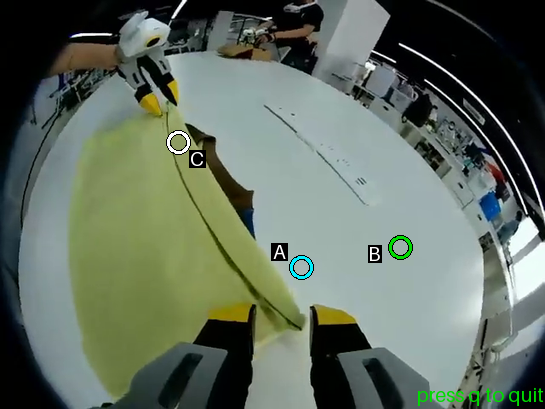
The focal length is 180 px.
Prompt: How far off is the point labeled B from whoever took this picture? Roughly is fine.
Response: 213 mm

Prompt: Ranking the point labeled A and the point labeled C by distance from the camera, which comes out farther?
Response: the point labeled C

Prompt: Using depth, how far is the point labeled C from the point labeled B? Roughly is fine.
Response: 332 mm

